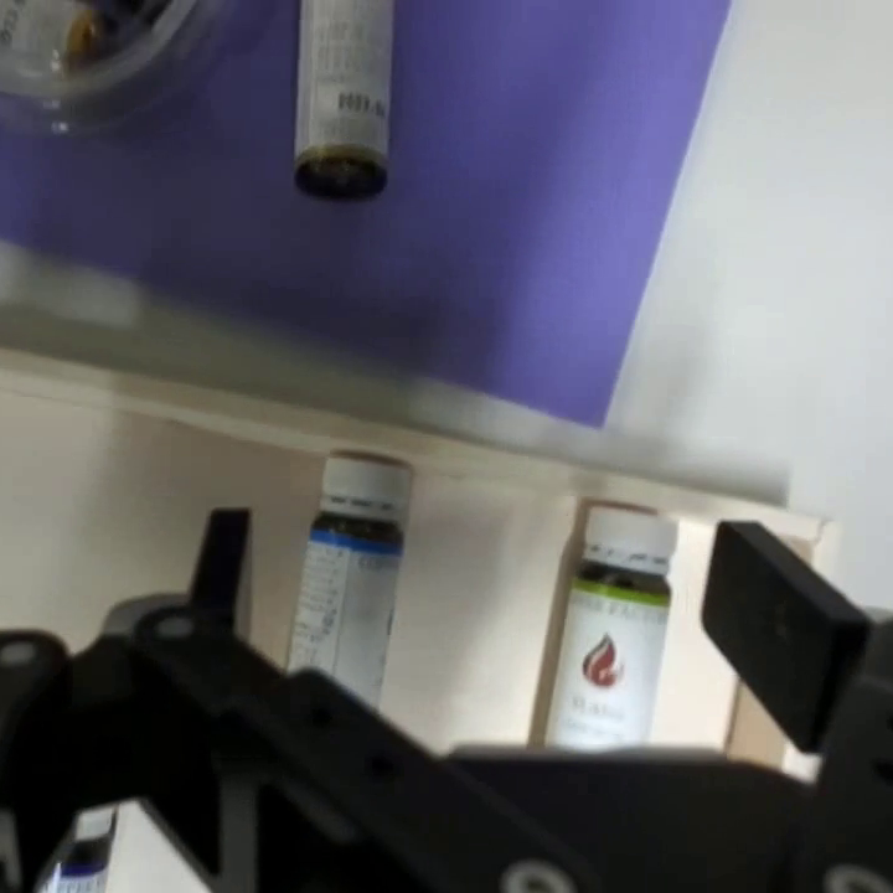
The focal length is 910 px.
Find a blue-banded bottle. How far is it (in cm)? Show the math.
Pixel: (350, 594)
Edges: (301, 569), (396, 585)
Apparent span = √((396 − 301)² + (585 − 569)²) = 96 px
Physical span ≈ 2.4 cm
Distance = focal length × physical span / apparent span = 910 × 2.4 / 96 = 22.8 cm
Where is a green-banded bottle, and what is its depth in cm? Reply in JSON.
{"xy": [610, 656], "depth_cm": 21.9}
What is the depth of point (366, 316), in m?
0.246
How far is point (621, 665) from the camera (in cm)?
21.8
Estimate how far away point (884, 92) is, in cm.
24.9
